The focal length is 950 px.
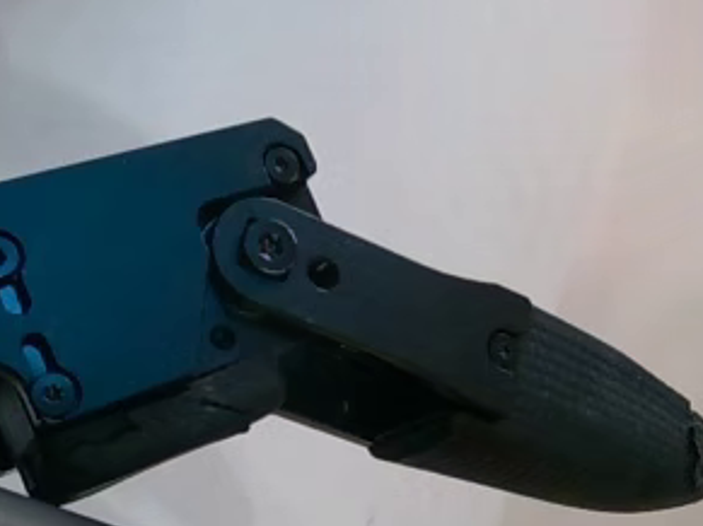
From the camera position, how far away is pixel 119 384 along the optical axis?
0.250 feet

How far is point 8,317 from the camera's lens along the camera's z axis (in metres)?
0.073

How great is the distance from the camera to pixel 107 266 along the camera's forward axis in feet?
0.257

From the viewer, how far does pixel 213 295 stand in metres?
0.082

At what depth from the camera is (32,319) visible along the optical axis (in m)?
0.074

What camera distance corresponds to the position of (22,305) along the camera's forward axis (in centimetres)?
7.5
